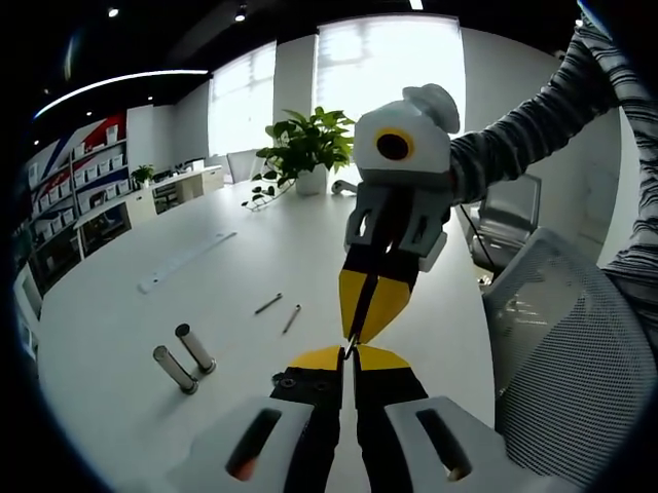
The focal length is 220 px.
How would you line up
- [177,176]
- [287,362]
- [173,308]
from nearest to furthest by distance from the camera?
[287,362], [173,308], [177,176]

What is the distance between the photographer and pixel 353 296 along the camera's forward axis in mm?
145

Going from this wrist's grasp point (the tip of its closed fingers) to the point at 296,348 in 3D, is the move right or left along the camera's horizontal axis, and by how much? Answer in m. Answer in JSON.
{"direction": "left", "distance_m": 0.059}

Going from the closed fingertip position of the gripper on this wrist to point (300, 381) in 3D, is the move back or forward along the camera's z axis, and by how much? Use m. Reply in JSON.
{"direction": "back", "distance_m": 0.042}

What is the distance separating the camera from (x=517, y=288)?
0.849 feet

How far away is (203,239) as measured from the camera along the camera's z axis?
0.49 meters

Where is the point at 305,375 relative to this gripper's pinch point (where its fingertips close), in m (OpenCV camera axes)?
(-0.019, -0.008, -0.038)

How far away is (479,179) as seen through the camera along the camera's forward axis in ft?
0.62

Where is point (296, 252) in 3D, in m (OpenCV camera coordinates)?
(-0.096, 0.003, 0.441)

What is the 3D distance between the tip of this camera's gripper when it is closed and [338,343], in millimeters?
141

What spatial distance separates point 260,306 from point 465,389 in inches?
11.49

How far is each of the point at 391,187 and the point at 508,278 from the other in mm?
267

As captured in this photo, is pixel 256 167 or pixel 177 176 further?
pixel 177 176

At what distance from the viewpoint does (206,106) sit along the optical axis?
294.9 cm

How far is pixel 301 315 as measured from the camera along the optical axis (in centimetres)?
28.6

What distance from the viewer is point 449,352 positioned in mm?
224

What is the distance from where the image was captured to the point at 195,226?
0.58 m

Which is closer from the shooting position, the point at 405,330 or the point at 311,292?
the point at 405,330

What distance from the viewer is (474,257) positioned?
1025 mm

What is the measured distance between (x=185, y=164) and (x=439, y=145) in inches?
161.27

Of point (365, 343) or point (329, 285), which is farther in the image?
point (329, 285)

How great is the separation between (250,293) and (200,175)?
3.15 metres

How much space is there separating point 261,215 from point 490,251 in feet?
3.87

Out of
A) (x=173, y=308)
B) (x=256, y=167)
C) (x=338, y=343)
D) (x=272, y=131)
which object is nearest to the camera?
(x=338, y=343)

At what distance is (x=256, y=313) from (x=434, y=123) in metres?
0.30

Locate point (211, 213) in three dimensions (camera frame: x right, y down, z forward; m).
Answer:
(-0.485, -0.139, 0.687)

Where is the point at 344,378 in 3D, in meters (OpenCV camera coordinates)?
(0.002, 0.135, 0.203)
